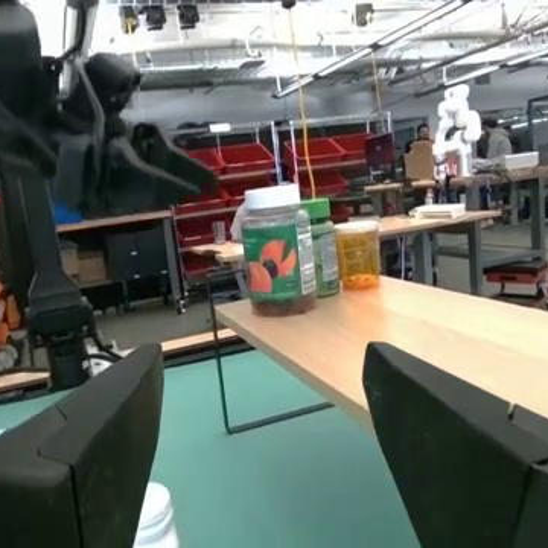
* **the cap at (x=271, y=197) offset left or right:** right 0.041 m
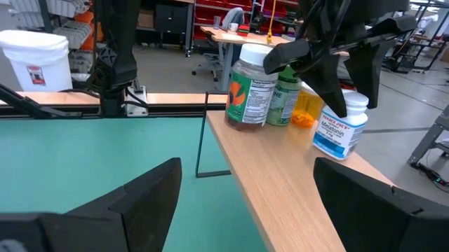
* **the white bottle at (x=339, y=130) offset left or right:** right 0.135 m
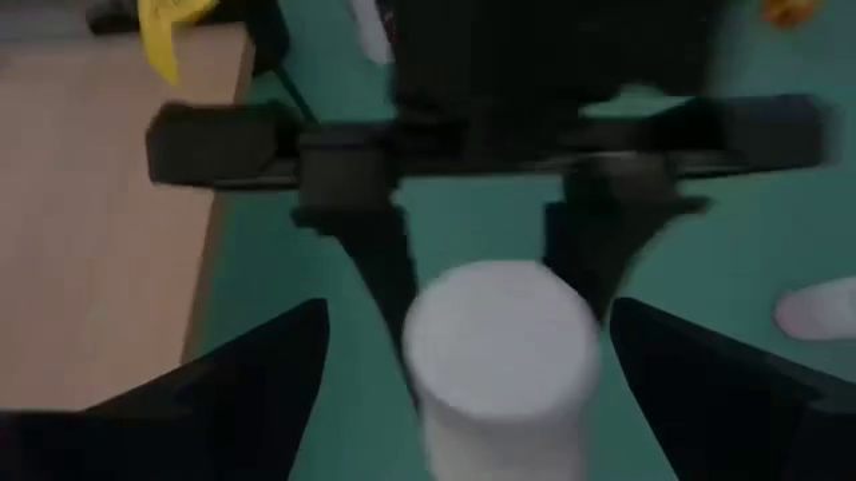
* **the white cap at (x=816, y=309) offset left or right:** right 0.233 m
